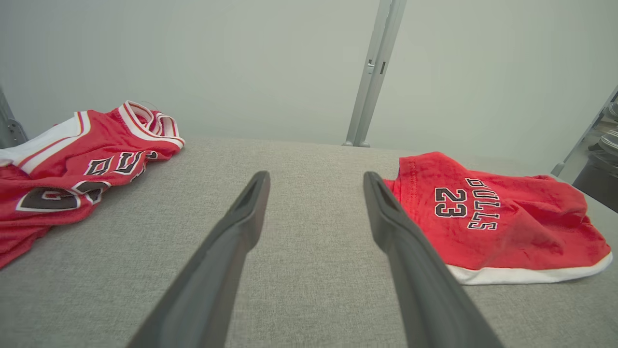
How far into the scene is pixel (304, 16), counting from the camera, in centimeters? Just the number.
58.2
Estimate the distance that separates pixel (369, 13) and pixel (460, 185). In centimeters, please. Just the number.
53.5
Pixel (49, 28) vs pixel (460, 185): is the first one farther from the camera? Write 1 for yes and 0 for no.
1
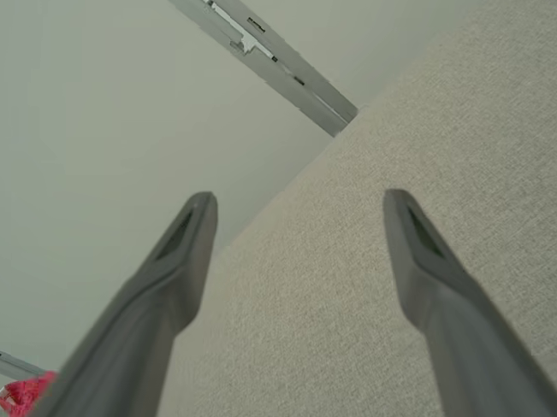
How far into the scene is pixel (373, 199), counting from the camera, in centimeters? Just the number.
34.0
Estimate the distance that separates pixel (373, 199) and pixel (281, 27). In centimeters, please. Just the number.
46.8
Pixel (347, 308) vs pixel (473, 61): is the first one farther from the camera? Write 1 for yes and 0 for no.
0
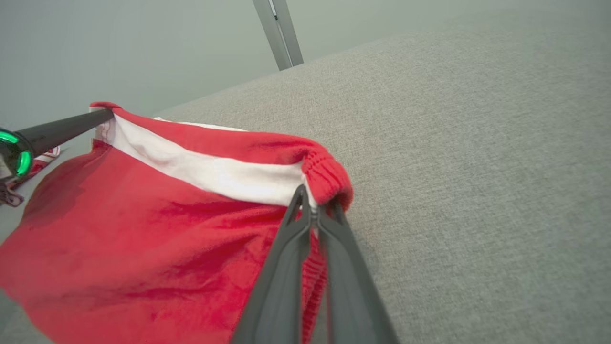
How far into the scene is pixel (185, 228), counting from the camera, in centimeters? Just the number.
16.7
Estimate the distance that separates pixel (209, 207) and pixel (193, 278). In centimeters, please. Just the number.
4.8
Pixel (485, 64) vs pixel (209, 207): is the first one farther from the camera? Write 1 for yes and 0 for no.
1
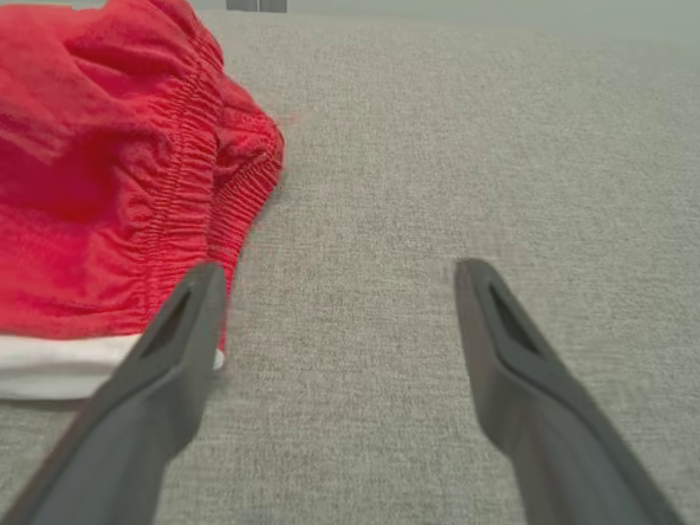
How far into the scene is pixel (571, 39), counting from the camera, in centimeters? Just the number.
40.6
Estimate the distance that separates pixel (235, 397) and pixel (361, 324). In centimeters, please. Just the number.
4.8
Pixel (581, 159) vs pixel (361, 324): is the first one farther from the camera? Write 1 for yes and 0 for no.
1
